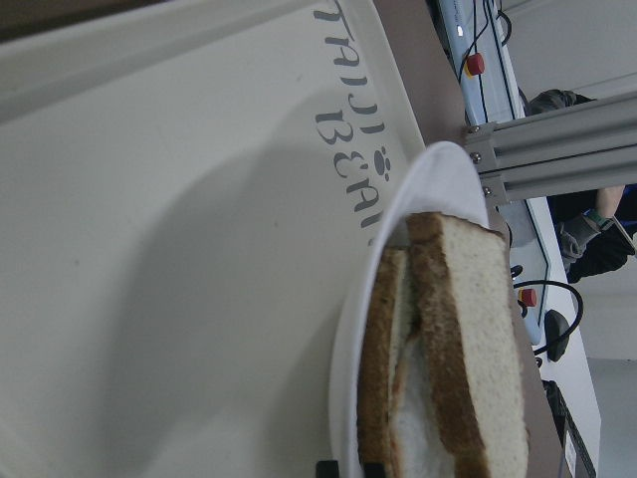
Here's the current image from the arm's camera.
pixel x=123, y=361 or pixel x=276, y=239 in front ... Pixel x=123, y=361.
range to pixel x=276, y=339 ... 19.2 cm.
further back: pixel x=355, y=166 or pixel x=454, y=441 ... Pixel x=355, y=166.
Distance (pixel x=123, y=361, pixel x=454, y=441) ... 12.5 cm.
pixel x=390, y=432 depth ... 16.8 cm.
